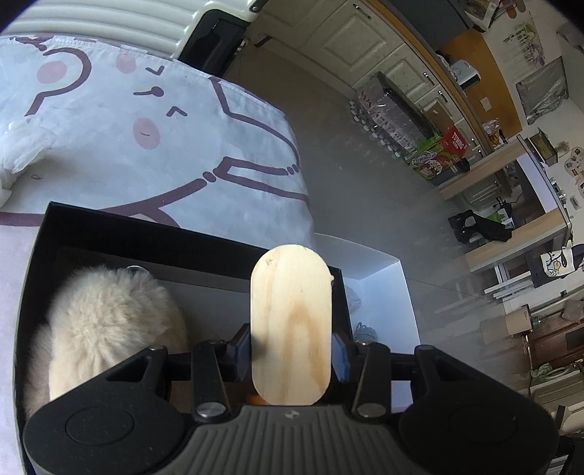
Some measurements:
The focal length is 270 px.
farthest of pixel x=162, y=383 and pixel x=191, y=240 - pixel x=191, y=240
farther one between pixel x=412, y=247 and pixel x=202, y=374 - pixel x=412, y=247
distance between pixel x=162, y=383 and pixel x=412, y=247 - 39.1 inches
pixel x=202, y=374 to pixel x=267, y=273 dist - 3.1 inches
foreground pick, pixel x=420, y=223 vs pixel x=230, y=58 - pixel x=230, y=58
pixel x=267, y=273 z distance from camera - 5.8 inches
